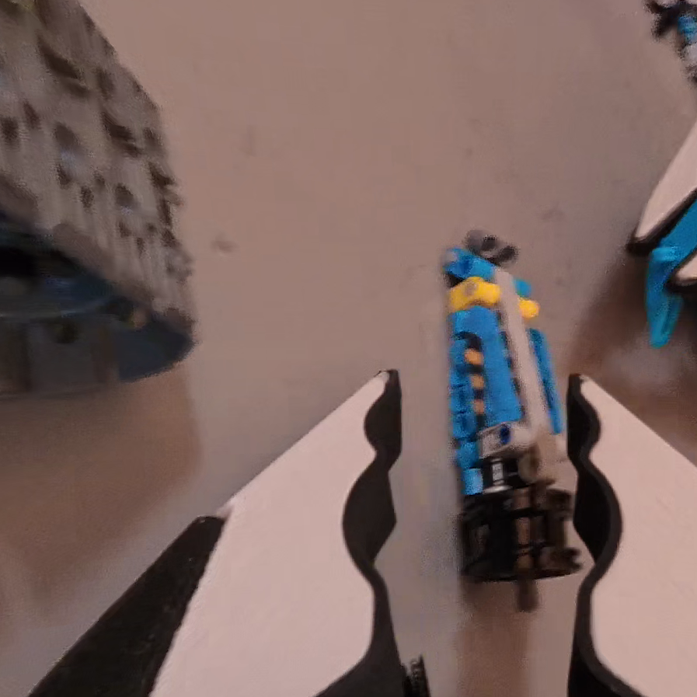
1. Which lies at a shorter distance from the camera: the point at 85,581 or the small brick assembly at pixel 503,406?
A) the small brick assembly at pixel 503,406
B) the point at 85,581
B) the point at 85,581
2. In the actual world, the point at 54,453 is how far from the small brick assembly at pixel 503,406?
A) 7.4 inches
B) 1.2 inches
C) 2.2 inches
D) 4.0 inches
D) 4.0 inches
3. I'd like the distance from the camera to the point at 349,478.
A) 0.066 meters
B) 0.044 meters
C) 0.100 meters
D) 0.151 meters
C) 0.100 meters
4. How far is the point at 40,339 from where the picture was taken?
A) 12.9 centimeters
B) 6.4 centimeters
A) 12.9 centimeters
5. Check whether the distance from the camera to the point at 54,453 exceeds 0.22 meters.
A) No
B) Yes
A) No
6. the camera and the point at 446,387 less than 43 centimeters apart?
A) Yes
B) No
A) Yes
